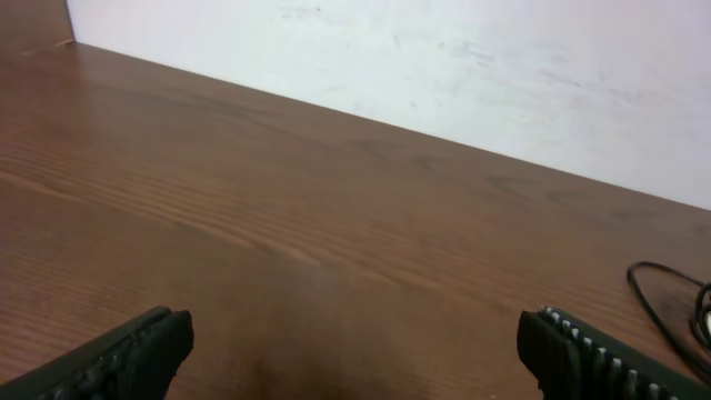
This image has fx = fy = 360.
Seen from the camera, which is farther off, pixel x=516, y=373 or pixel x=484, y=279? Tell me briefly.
Checking pixel x=516, y=373 against pixel x=484, y=279, the farther from the camera turns out to be pixel x=484, y=279.
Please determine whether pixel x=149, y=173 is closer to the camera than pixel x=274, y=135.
Yep
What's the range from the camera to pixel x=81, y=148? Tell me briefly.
Pixel x=81, y=148 has a depth from the camera of 38.6 cm.
